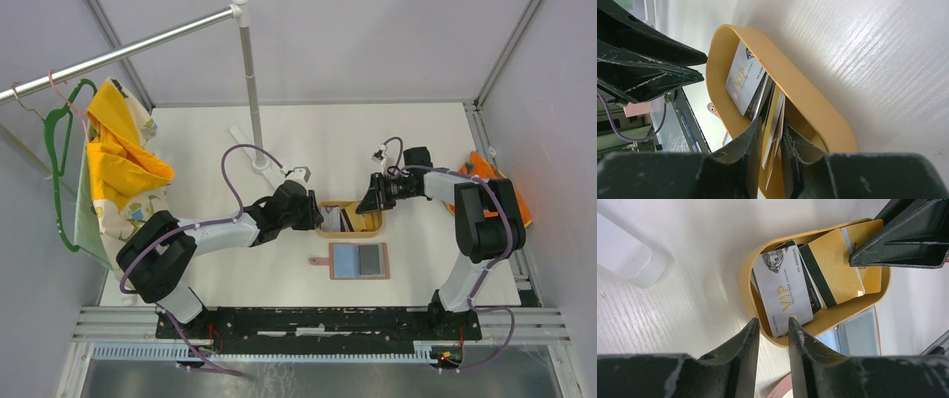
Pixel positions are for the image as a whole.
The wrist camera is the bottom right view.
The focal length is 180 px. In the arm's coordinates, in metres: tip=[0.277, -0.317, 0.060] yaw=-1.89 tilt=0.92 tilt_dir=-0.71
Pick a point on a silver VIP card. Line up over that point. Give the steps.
Silver VIP card: at (782, 288)
Going straight down, the gripper lands at: (753, 314)
Offset right in the image ≈ 0.023 m
Offset up in the image ≈ 0.028 m
Image right, in the arm's axes = (cos(yaw), sin(yaw)) = (cos(-1.89), sin(-1.89)) = (-0.314, -0.949)
Image up, in the arm's axes = (-sin(yaw), cos(yaw)) = (0.949, -0.314)
Move = offset right * image right + offset up * image up = 0.023 * (-0.314, -0.949) + 0.028 * (0.949, -0.314) = (0.019, -0.031) m
Goal = tip + move = (0.277, -0.317) + (0.019, -0.031) = (0.296, -0.348) m
Length of the move = sqrt(0.019^2 + (-0.031)^2) = 0.036 m
Lined up already (within 0.02 m)? 0.036 >= 0.02, so no
